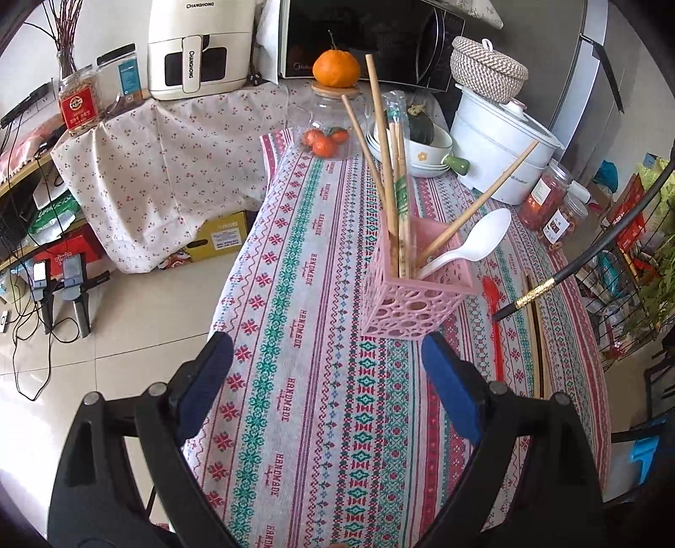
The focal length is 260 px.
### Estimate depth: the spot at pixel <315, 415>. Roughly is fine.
193 millimeters.

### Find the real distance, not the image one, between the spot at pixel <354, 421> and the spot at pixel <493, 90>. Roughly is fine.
567 millimeters.

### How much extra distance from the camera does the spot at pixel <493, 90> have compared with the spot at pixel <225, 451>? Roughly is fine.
169 millimeters.

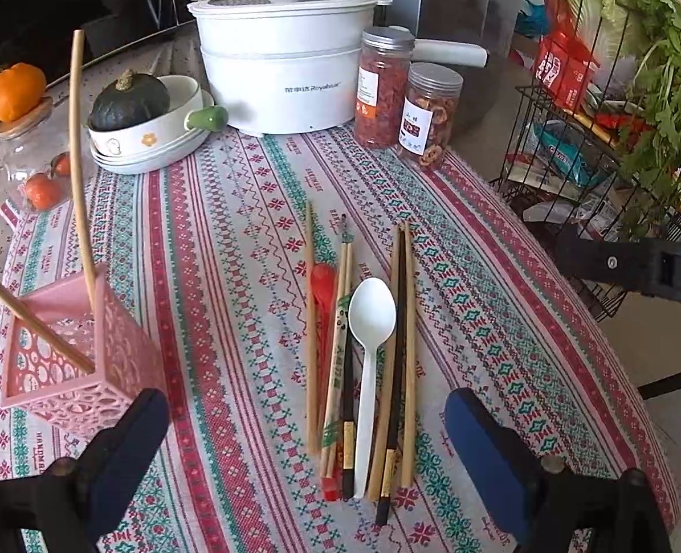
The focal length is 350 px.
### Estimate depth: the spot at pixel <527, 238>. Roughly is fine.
333 millimeters.

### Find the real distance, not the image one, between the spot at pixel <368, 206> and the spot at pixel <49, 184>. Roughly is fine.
393 millimeters.

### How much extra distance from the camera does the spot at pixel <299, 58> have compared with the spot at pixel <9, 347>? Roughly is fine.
191 millimeters.

